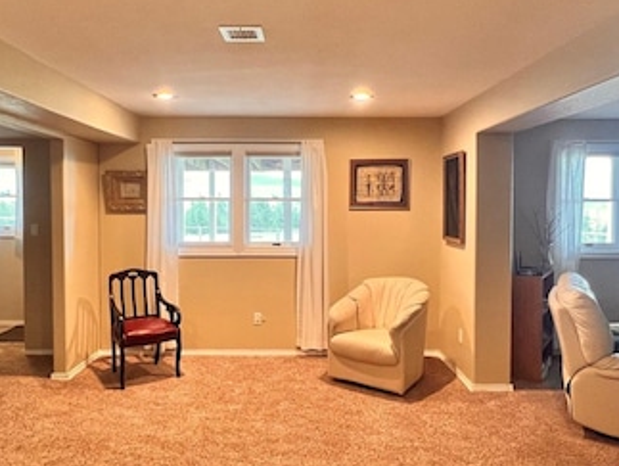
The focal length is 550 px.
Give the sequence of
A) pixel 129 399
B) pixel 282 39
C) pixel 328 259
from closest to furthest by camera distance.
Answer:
pixel 282 39
pixel 129 399
pixel 328 259

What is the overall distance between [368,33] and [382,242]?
311 centimetres

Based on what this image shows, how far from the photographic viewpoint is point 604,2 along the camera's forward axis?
2.26 m

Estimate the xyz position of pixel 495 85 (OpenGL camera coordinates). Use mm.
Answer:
(1318, 1051, -3890)

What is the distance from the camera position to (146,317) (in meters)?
5.17

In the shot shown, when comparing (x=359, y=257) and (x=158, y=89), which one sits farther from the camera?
(x=359, y=257)

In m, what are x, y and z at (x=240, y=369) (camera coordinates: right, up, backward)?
(-0.64, -1.25, -5.09)

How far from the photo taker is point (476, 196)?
14.6ft

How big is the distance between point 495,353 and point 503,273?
0.67 m

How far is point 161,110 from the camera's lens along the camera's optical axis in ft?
16.6

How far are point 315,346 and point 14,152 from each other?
5090 mm

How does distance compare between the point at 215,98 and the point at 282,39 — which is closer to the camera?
the point at 282,39

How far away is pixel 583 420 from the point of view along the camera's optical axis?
3.64 metres

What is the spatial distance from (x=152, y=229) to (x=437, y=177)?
2.91 meters

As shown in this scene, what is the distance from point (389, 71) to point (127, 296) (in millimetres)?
3509

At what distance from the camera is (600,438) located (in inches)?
143

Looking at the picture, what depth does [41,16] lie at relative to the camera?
2433 mm

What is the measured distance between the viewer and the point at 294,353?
555 centimetres

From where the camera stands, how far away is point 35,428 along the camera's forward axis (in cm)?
373

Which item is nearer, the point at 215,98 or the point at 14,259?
the point at 215,98

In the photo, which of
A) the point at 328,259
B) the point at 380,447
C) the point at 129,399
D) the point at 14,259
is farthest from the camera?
the point at 14,259

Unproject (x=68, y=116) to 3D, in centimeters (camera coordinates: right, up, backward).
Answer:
(-165, 80, -371)

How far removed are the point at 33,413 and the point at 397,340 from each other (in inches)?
109
